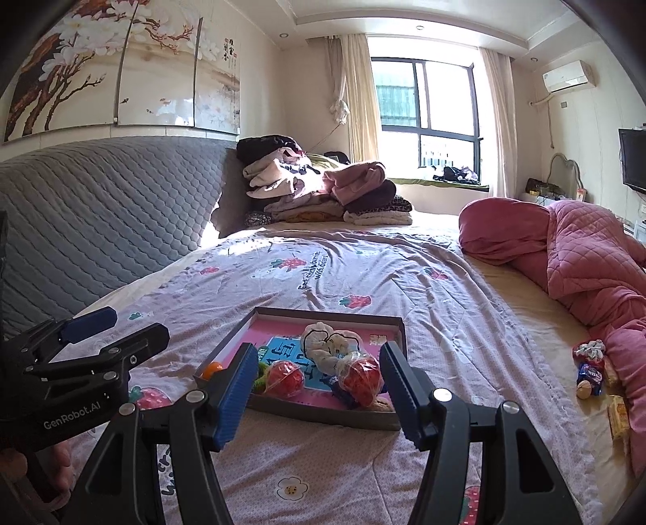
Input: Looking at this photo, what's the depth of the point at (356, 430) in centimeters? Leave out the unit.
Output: 27
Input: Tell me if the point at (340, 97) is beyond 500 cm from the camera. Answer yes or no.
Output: No
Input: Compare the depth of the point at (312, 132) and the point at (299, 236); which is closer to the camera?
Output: point at (299, 236)
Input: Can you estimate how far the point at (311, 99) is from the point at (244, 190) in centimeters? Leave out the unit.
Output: 188
